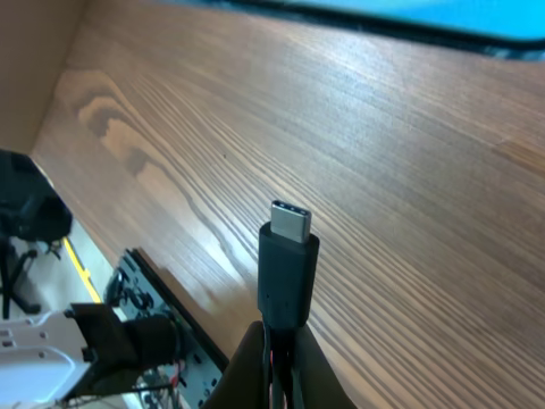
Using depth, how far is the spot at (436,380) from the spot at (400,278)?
Roughly 92 mm in a straight line.
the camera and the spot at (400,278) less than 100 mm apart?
No
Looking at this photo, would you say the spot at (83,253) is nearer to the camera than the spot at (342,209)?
No
